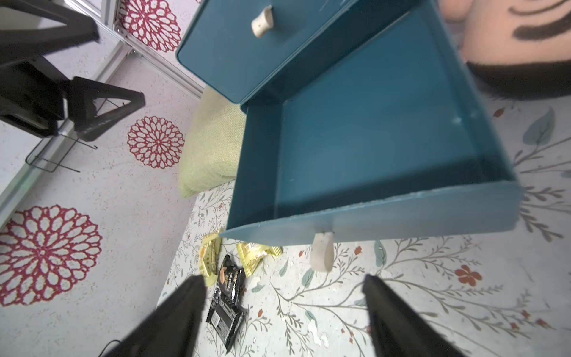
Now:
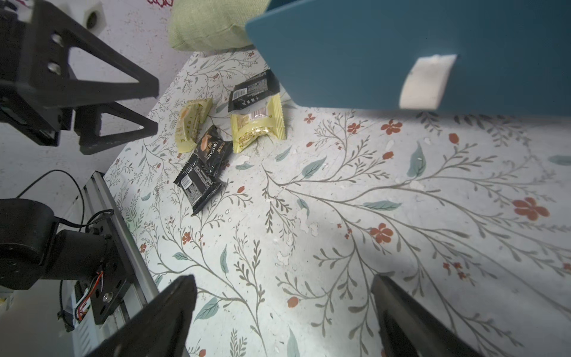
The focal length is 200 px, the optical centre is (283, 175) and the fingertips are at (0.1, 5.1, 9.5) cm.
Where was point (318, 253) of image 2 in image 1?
out of view
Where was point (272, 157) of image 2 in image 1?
[277, 273]
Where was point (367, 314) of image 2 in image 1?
out of view
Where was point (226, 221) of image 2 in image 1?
[255, 351]
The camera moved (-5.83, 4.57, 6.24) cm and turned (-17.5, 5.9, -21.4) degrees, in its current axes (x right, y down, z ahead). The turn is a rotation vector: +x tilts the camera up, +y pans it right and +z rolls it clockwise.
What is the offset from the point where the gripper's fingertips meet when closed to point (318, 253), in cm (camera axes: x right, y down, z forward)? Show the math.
In image 1: out of view, so can't triangulate
Estimated depth ≈ 17.8 cm
Right of the camera ≈ 3.2 cm
Down from the camera ≈ 6.6 cm
Offset = (right, down, depth) - fingertips = (3.2, 6.6, 17.8) - (0.1, 5.1, 9.5) = (3.1, 1.5, 8.3) cm
Between the fingers? no
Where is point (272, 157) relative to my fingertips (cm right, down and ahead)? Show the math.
In image 1: (277, 273)
Lens distortion: small, but non-square pixels can throw off triangulation
Estimated depth ≈ 25.3 cm
Right of the camera ≈ -1.3 cm
Down from the camera ≈ -2.1 cm
Offset = (right, down, depth) - fingertips = (-1.3, -2.1, 25.3) - (0.1, 5.1, 9.5) = (-1.4, -7.2, 15.8) cm
Between the fingers? no
